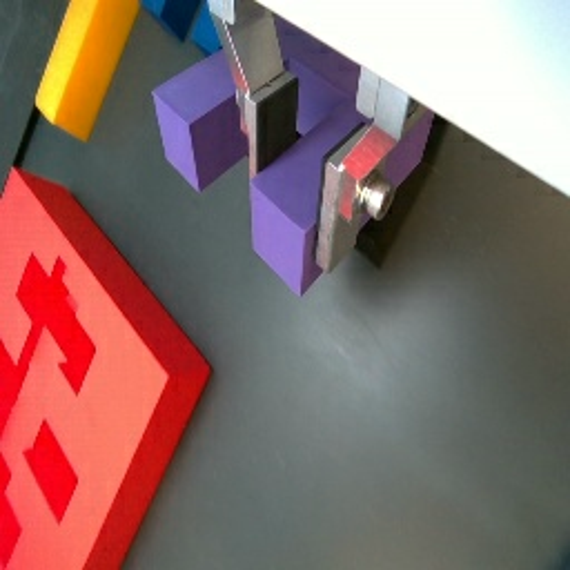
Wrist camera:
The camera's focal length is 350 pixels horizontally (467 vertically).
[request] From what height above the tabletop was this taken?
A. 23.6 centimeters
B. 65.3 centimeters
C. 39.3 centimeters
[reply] A. 23.6 centimeters
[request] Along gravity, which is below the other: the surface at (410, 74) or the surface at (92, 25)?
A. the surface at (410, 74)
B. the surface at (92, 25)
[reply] B. the surface at (92, 25)
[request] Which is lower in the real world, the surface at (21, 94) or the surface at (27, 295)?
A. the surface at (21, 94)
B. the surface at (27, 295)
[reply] A. the surface at (21, 94)
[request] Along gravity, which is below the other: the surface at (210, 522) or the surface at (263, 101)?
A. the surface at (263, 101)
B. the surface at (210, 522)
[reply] B. the surface at (210, 522)
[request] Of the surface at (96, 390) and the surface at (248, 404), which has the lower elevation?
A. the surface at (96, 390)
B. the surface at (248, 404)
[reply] B. the surface at (248, 404)
